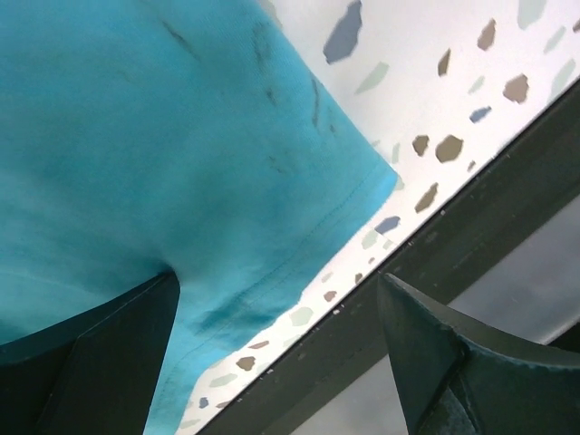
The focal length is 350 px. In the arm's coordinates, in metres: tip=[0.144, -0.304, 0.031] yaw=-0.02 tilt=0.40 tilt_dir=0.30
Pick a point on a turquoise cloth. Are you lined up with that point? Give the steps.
Turquoise cloth: pixel (172, 138)
Going straight down, the gripper lands at: (267, 259)
Error right in the image ≈ -0.027 m
Error up in the image ≈ 0.062 m
Image right, in the arm's axes = (cos(yaw), sin(yaw)) = (cos(-0.02), sin(-0.02)) = (1.000, -0.020)
Image up, in the arm's axes = (-sin(yaw), cos(yaw)) = (0.020, 1.000)
Move = error right × image right + error up × image up = -0.027 × (1.000, -0.020) + 0.062 × (0.020, 1.000) = (-0.026, 0.063) m
New position = tip + move = (0.144, -0.304) + (-0.026, 0.063) = (0.118, -0.241) m
Length of the move = √((-0.026)² + 0.063²) = 0.068 m
Lined up (within 0.02 m)? 0.068 ≥ 0.02, so no
